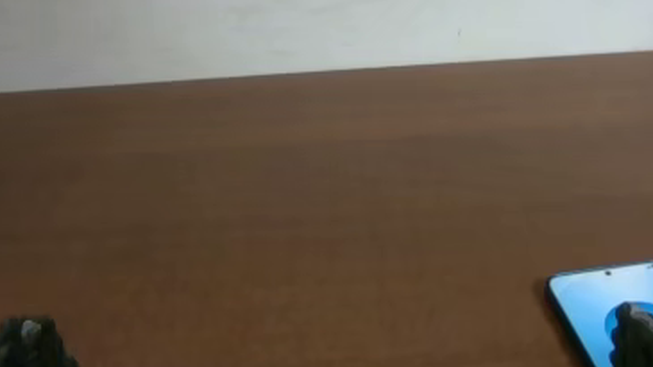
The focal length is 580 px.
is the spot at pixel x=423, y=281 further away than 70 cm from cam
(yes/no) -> No
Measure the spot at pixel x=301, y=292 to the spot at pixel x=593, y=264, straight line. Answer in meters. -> 0.18 m
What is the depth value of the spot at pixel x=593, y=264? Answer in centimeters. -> 35 cm
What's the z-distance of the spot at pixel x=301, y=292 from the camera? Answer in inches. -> 14 in
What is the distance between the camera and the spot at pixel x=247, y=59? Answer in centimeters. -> 62 cm
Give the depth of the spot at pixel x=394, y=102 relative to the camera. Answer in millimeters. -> 550 mm
